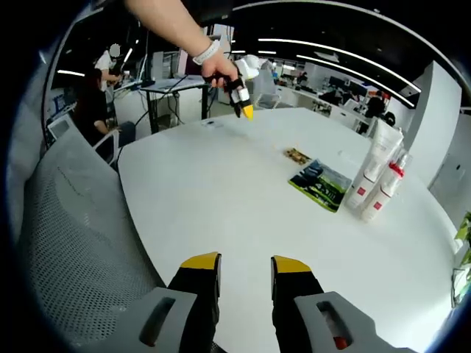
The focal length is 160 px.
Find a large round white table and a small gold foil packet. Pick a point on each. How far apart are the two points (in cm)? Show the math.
Large round white table: pixel (221, 198), depth ≈ 25.2 cm
Small gold foil packet: pixel (297, 154), depth ≈ 39.6 cm
Offset in the image plane ≈ 20.8 cm
Depth offset = 39.6 − 25.2 = 14.4 cm
Straight-line distance = √(offset in the image plane² + depth offset²) = √(20.8² + 14.4²) = 25.3 cm
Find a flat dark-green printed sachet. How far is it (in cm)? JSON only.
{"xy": [321, 184], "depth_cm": 30.4}
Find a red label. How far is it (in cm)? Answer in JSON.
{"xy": [361, 191], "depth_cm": 23.0}
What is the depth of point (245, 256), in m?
0.183
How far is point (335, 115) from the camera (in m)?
1.813
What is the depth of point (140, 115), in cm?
125.9
